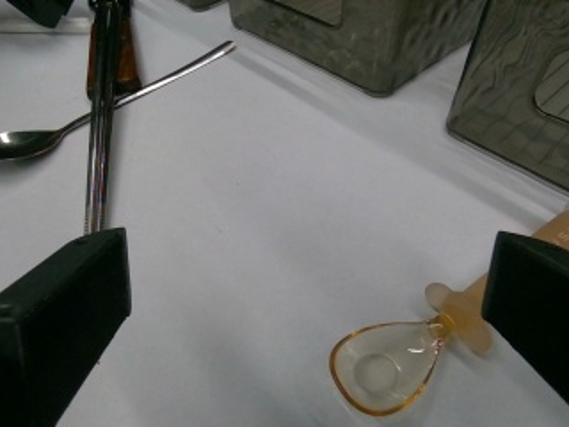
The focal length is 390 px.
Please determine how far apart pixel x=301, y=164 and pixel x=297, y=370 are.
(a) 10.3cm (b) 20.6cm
(a) 10.3cm
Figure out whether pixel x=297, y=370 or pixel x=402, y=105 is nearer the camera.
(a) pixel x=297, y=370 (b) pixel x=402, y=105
(a) pixel x=297, y=370
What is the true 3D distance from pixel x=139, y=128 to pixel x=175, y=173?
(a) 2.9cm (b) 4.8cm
(b) 4.8cm
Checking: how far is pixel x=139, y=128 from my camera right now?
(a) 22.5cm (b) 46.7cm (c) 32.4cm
(a) 22.5cm
